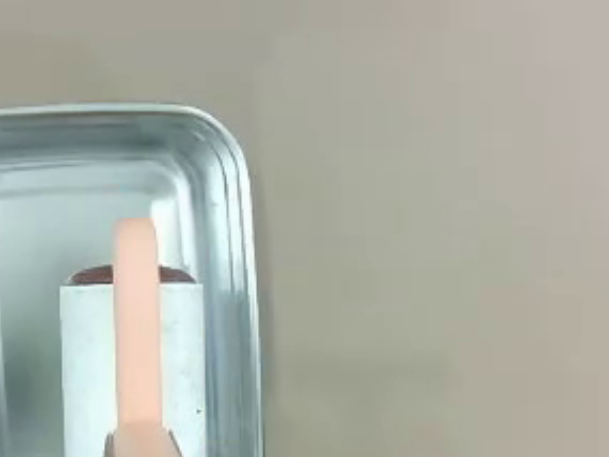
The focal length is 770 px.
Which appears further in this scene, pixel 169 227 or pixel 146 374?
pixel 169 227

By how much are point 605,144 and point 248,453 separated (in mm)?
288

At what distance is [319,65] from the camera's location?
377mm

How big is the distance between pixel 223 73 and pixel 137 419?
226mm

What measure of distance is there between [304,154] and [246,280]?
9.4 cm

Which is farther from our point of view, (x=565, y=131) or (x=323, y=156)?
(x=565, y=131)

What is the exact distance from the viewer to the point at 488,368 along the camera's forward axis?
0.402m

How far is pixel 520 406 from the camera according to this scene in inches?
16.09

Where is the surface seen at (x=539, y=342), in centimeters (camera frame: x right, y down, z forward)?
(13.2, 6.0, 41.6)

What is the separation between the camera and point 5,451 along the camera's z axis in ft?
1.013

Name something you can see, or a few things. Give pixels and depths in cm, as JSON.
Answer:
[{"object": "handle", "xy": [135, 347], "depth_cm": 17.2}]

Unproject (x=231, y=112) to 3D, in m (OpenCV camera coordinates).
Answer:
(-0.033, -0.055, 0.359)

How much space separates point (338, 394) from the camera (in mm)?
369

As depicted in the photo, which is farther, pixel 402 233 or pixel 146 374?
pixel 402 233

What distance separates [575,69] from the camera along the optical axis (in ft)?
1.441

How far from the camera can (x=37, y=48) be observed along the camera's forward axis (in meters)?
0.328

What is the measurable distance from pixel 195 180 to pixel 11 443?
5.57 inches

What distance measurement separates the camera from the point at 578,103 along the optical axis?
438mm
